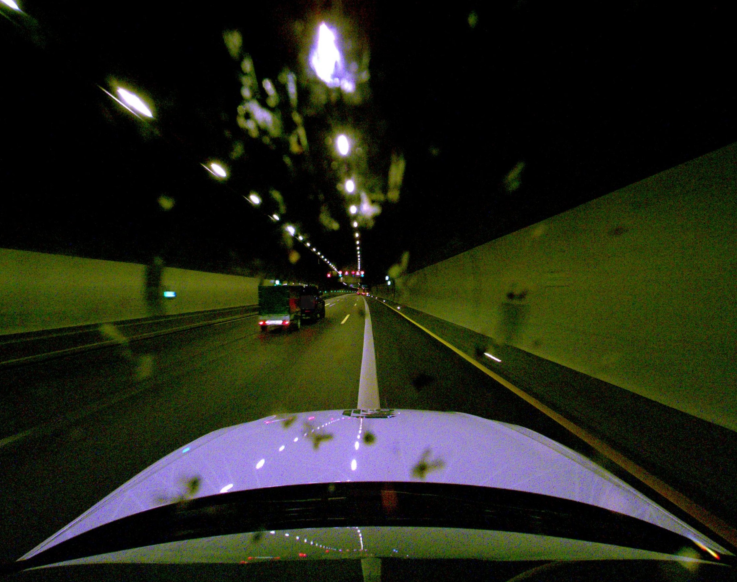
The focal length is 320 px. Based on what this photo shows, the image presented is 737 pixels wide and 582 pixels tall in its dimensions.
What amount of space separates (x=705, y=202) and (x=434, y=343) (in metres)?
6.43

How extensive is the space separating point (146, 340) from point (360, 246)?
107ft

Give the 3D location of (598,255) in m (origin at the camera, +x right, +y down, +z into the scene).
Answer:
(3.98, -0.61, 5.55)

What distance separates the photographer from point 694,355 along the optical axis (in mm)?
3924

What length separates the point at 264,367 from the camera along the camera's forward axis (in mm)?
6387

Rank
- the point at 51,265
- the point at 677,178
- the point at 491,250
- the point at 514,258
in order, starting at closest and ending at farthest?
the point at 677,178 → the point at 514,258 → the point at 491,250 → the point at 51,265

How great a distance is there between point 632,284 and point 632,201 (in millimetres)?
1211

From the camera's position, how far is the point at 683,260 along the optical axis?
410 centimetres

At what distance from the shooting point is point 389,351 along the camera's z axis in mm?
8196

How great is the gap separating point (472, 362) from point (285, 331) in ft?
25.4

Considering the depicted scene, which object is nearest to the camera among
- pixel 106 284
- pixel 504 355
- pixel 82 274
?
pixel 504 355

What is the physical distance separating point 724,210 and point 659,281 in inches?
45.9

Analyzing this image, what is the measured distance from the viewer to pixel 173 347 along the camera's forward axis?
28.4 feet

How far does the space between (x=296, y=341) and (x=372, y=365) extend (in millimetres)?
3834

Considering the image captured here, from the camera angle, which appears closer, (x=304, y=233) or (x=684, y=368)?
(x=684, y=368)

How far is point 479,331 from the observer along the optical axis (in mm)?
10963

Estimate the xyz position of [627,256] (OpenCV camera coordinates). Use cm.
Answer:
(398, -52, 494)

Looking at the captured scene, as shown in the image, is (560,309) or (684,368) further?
(560,309)

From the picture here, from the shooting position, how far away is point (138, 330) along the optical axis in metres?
10.2

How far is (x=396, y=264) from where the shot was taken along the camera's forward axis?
32913 mm

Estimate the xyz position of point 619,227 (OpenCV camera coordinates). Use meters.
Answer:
(3.91, -0.98, 5.01)

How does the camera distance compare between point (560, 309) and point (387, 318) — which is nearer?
point (560, 309)

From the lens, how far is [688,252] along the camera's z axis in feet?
13.2
